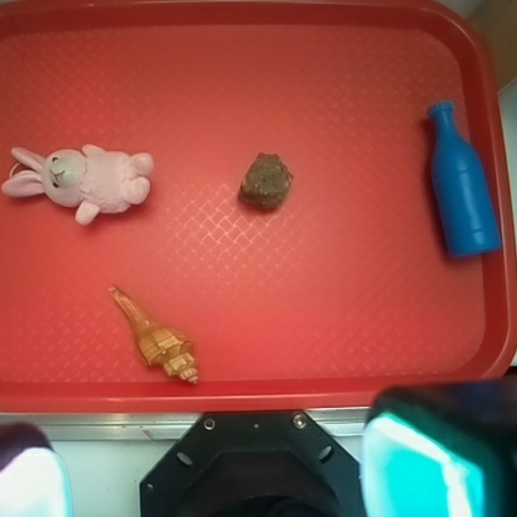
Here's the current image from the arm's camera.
Check whether the width of the brown rock @ 267,182 is under 60 mm. Reply YES or NO. -> YES
Check whether the width of the blue bottle @ 463,185 is under 73 mm. Reply YES or NO. -> YES
How long is the blue bottle @ 463,185, measured along its longest visible side? -> ~112 mm
how far away is the brown rock @ 267,182 from the camera in this shot -> ~260 mm
What is the distance between the camera and the red tray @ 228,386? -> ~277 mm
Estimate, in the real 3D scene, the distance from the brown rock @ 267,182 to the pink bunny @ 81,180. -> ~118 mm
If I drew a straight line from the seashell @ 159,339 to the red tray @ 228,386, how long would it be? -> ~58 mm
